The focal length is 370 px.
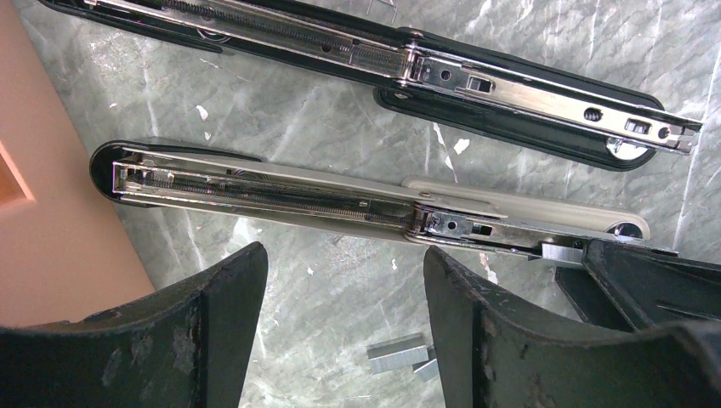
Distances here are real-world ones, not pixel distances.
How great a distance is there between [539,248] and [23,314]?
0.690ft

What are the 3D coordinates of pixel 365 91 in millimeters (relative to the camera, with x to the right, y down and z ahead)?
(3, -55, 177)

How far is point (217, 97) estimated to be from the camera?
171mm

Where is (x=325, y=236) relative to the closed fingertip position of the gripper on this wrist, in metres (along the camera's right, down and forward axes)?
(-0.012, -0.001, 0.049)

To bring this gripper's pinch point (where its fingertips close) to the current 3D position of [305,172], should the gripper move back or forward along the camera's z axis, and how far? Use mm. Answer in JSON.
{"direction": "forward", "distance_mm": 26}

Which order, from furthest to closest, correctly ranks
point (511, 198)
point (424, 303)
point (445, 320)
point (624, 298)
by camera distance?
point (424, 303)
point (511, 198)
point (624, 298)
point (445, 320)

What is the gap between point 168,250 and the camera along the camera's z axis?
0.191m

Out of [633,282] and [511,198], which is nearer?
[633,282]

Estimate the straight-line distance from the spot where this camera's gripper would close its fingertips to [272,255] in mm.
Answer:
64

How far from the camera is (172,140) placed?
17.4 centimetres

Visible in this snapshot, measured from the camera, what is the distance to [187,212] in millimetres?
186

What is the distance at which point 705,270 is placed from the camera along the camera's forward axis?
0.524ft

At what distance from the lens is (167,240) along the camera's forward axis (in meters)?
0.189

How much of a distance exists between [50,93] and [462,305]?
0.622ft

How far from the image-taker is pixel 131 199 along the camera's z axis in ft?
0.509

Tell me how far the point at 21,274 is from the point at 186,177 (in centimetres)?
6.4

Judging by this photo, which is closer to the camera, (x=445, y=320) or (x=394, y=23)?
(x=445, y=320)

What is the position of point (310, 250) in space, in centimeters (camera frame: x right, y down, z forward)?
(-2.6, 2.4, 20.0)

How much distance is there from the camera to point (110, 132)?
170 millimetres

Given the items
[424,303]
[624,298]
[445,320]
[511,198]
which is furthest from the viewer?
[424,303]

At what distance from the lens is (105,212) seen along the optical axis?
0.174 metres

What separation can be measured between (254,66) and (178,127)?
4.6cm

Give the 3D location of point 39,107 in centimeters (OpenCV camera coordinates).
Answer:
(-13.2, -4.1, 15.0)

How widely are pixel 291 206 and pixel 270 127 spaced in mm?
41

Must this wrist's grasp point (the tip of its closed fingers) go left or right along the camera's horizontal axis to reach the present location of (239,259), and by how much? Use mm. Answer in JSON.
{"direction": "left", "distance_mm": 32}

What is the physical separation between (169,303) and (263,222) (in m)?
0.110
